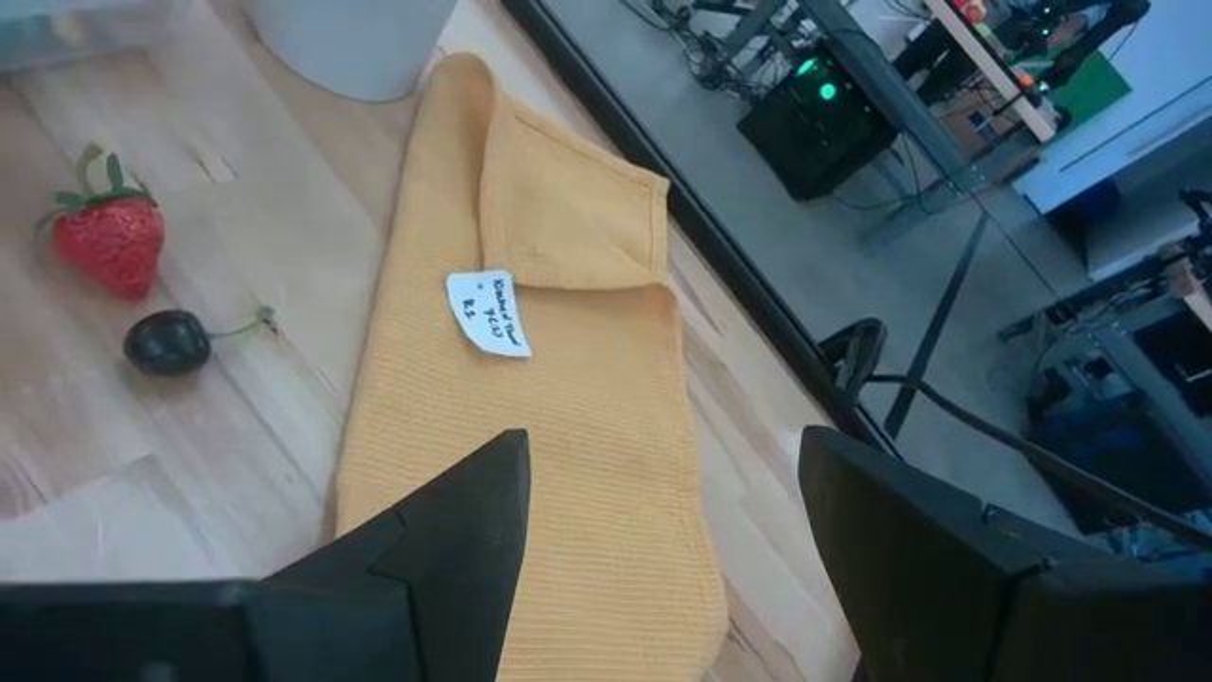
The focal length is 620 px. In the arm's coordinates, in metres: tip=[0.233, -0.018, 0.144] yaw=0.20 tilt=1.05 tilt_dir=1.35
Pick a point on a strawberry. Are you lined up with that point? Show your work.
Strawberry: pixel (106, 224)
Going straight down, the gripper lands at: (377, 590)
Gap right in the image ≈ -0.119 m
Gap up in the image ≈ 0.104 m
Image right, in the arm's axes = (cos(yaw), sin(yaw)) = (cos(0.20), sin(0.20)) = (0.980, 0.199)
Image up, in the arm's axes = (-sin(yaw), cos(yaw)) = (-0.199, 0.980)
Move = gap right × image right + gap up × image up = -0.119 × (0.980, 0.199) + 0.104 × (-0.199, 0.980) = (-0.137, 0.078) m
Goal = tip + move = (0.233, -0.018) + (-0.137, 0.078) = (0.096, 0.060) m
Length of the move = √((-0.137)² + 0.078²) = 0.158 m
Lined up (within 0.02 m)? 0.158 ≥ 0.02, so no
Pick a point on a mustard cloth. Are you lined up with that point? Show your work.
Mustard cloth: pixel (523, 201)
Going straight down, the gripper lands at: (377, 590)
Gap right in the image ≈ 0.040 m
Gap up in the image ≈ 0.214 m
Image right, in the arm's axes = (cos(yaw), sin(yaw)) = (cos(0.20), sin(0.20)) = (0.980, 0.199)
Image up, in the arm's axes = (-sin(yaw), cos(yaw)) = (-0.199, 0.980)
Move = gap right × image right + gap up × image up = 0.040 × (0.980, 0.199) + 0.214 × (-0.199, 0.980) = (-0.003, 0.218) m
Goal = tip + move = (0.233, -0.018) + (-0.003, 0.218) = (0.230, 0.200) m
Length of the move = √((-0.003)² + 0.218²) = 0.218 m
Lined up (within 0.02 m)? 0.218 ≥ 0.02, so no
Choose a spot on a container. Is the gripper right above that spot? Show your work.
Container: pixel (124, 31)
Going straight down, the gripper lands at: (377, 590)
Gap right in the image ≈ -0.153 m
Gap up in the image ≈ 0.217 m
Image right, in the arm's axes = (cos(yaw), sin(yaw)) = (cos(0.20), sin(0.20)) = (0.980, 0.199)
Image up, in the arm's axes = (-sin(yaw), cos(yaw)) = (-0.199, 0.980)
Move = gap right × image right + gap up × image up = -0.153 × (0.980, 0.199) + 0.217 × (-0.199, 0.980) = (-0.193, 0.182) m
Goal = tip + move = (0.233, -0.018) + (-0.193, 0.182) = (0.040, 0.164) m
Length of the move = √((-0.193)² + 0.182²) = 0.265 m
Lined up (within 0.02 m)? 0.265 ≥ 0.02, so no
